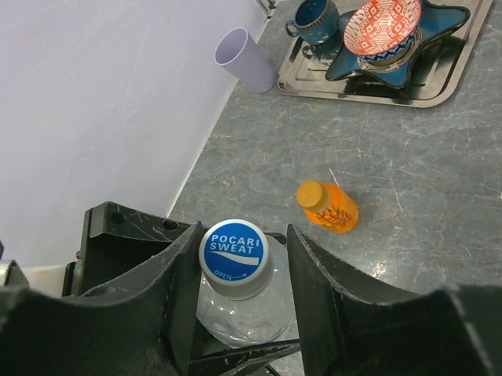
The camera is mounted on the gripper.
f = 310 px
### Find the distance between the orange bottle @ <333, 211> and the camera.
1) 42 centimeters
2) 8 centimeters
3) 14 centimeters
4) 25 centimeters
1) 42 centimeters

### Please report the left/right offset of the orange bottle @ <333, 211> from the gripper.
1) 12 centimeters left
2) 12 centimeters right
2) 12 centimeters right

